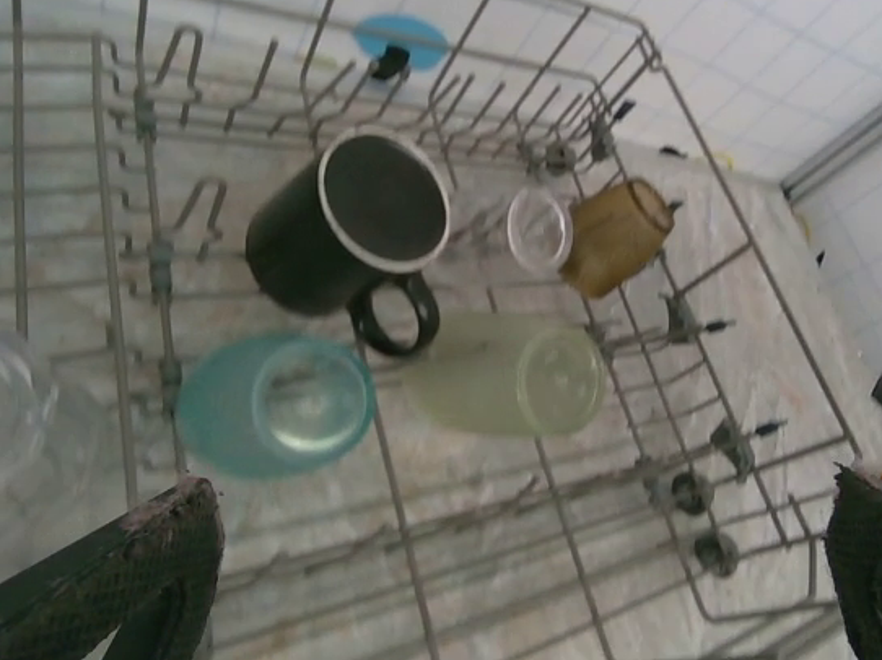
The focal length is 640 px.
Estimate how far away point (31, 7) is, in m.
0.440
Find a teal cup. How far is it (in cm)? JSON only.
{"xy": [275, 405], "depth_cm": 28.5}
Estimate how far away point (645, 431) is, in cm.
53.3
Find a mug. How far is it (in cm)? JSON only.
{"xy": [349, 223], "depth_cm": 31.7}
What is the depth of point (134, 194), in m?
0.411
